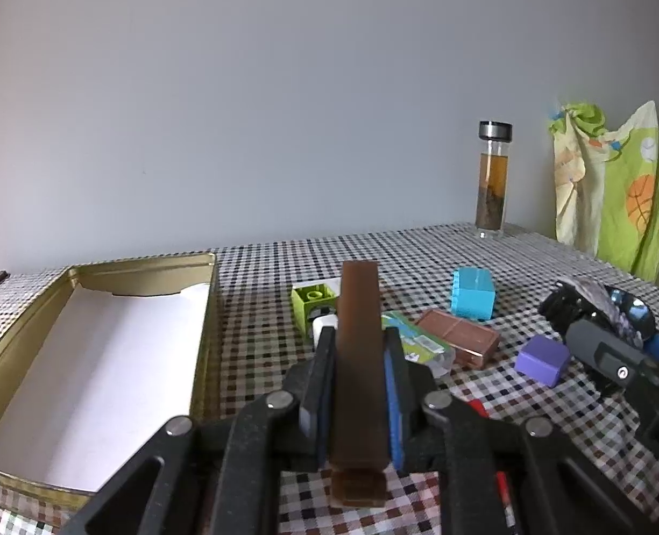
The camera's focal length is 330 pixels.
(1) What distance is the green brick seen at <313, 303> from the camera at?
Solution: 0.264 metres
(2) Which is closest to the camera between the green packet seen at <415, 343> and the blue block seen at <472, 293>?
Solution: the green packet
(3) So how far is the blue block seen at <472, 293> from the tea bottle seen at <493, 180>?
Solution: 0.328 metres
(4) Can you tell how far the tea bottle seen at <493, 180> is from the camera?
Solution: 0.522 metres
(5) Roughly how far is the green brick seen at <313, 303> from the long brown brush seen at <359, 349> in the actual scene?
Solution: 0.159 metres
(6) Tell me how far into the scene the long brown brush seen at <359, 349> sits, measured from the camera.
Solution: 0.107 metres
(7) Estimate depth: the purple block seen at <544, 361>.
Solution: 0.202 metres
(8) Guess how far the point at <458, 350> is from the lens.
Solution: 0.236 metres
